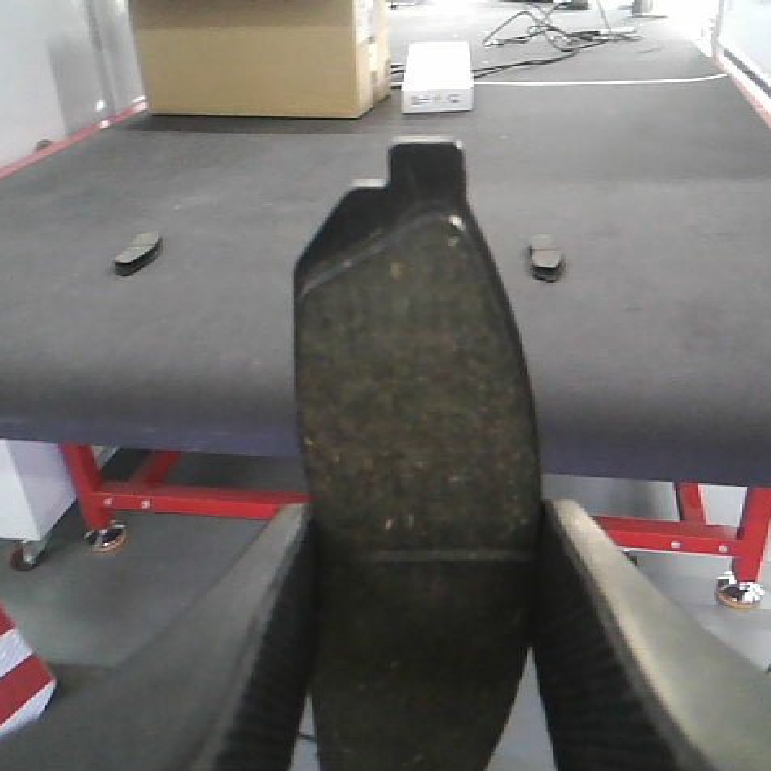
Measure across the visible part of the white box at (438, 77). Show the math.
Real size: about 14.2 cm
Endpoints: (404, 77), (472, 77)
Size in the image = 472 - 404 = 68 px
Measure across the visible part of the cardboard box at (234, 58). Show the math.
Real size: about 50.1 cm
Endpoints: (139, 58), (388, 58)
Size in the image = 388 - 139 = 249 px
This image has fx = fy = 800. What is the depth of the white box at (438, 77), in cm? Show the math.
Distance = focal length * real size / size in the image = 800 * 14.2 / 68 = 167.1 cm
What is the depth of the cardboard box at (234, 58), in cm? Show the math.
Distance = focal length * real size / size in the image = 800 * 50.1 / 249 = 161.0 cm
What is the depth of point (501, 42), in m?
2.380
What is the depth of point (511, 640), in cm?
12.0
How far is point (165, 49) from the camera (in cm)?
159.4
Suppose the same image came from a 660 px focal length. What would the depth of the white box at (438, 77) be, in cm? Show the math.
Distance = focal length * real size / size in the image = 660 * 14.2 / 68 = 137.8 cm
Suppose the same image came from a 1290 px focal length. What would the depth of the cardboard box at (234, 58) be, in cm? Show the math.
Distance = focal length * real size / size in the image = 1290 * 50.1 / 249 = 259.6 cm
